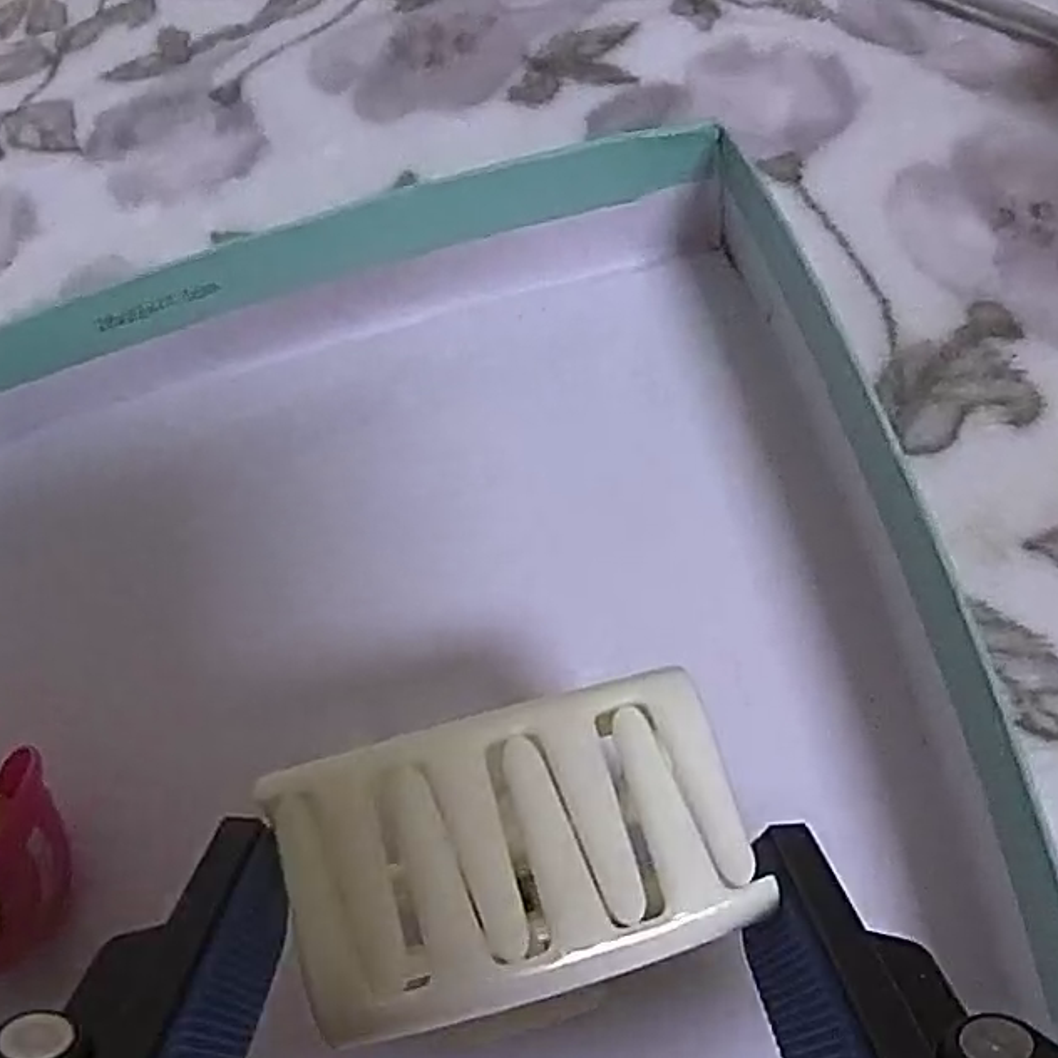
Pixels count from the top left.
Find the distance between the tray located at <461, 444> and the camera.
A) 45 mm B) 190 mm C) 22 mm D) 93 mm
B)
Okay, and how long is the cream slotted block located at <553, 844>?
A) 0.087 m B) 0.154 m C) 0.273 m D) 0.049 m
D)
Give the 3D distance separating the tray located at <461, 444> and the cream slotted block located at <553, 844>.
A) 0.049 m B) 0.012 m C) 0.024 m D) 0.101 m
D)
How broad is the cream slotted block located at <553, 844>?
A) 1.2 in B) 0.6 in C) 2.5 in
A)
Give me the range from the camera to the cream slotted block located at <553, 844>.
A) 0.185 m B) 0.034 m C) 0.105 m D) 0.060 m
C)
